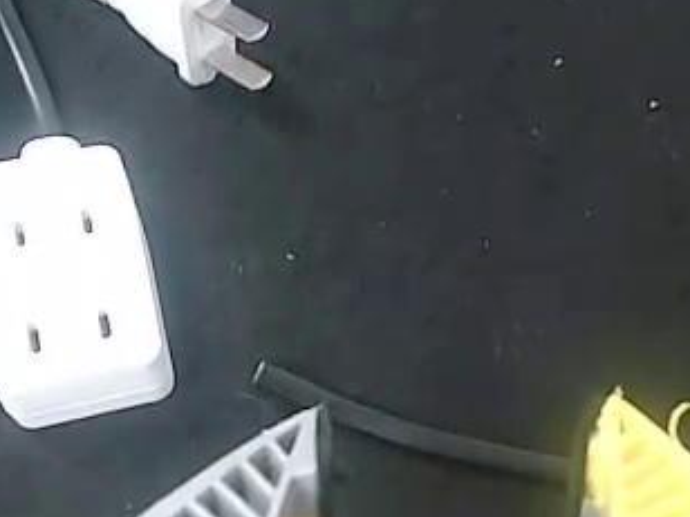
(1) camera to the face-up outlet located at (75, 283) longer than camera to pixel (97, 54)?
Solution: nope
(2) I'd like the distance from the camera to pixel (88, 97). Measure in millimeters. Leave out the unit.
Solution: 226
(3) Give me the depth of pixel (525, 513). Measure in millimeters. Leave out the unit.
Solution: 191
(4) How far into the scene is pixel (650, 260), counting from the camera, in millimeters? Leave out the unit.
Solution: 215
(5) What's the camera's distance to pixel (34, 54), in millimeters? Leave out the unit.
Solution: 224
